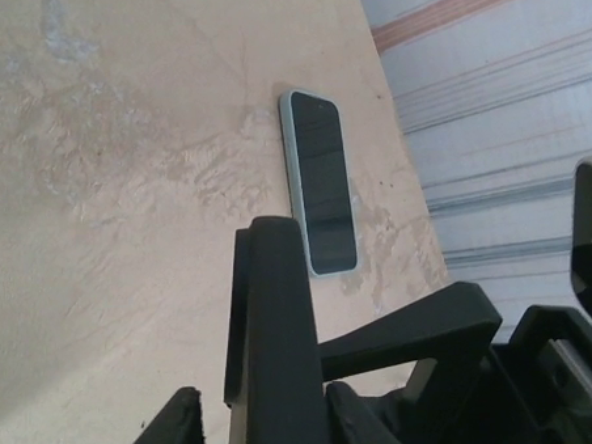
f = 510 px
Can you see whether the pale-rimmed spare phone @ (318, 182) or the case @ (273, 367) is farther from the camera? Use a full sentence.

Ranking the pale-rimmed spare phone @ (318, 182) and the case @ (273, 367) by depth, the farther comes out as the pale-rimmed spare phone.

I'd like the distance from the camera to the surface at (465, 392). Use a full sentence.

The camera is separated from the surface at (465, 392) by 165 mm.

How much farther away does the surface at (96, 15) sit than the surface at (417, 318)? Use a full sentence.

The distance from the camera to the surface at (96, 15) exceeds that to the surface at (417, 318) by 130 mm.

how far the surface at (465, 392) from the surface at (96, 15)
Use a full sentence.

The real-world distance between the surface at (465, 392) and the surface at (96, 15) is approximately 265 mm.

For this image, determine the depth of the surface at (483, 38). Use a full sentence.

Relative to the camera, the surface at (483, 38) sits at a depth of 578 mm.

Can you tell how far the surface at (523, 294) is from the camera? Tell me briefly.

The surface at (523, 294) is at a depth of 668 mm.

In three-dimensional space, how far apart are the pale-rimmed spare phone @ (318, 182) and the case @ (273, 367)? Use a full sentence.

A straight line from the pale-rimmed spare phone @ (318, 182) to the case @ (273, 367) would be 344 mm long.

